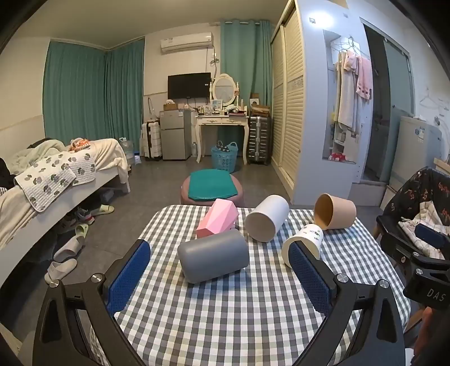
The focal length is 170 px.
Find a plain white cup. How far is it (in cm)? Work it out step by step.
Pixel: (267, 222)
Edges: (254, 208), (281, 227)
Size in the image = √((281 − 254)² + (227 − 208)²) = 33 px
Real size ≈ 6.6 cm
Distance from the camera = focal length × real size ÷ size in the image = 170 × 6.6 ÷ 33 = 34.0 cm
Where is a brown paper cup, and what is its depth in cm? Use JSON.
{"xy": [335, 211], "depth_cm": 31.3}
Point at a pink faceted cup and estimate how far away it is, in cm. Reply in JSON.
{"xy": [216, 221], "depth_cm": 33.1}
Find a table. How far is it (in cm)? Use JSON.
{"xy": [253, 310], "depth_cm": 20.7}
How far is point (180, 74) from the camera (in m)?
2.368
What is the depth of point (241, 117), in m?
2.234
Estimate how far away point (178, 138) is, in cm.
252.2
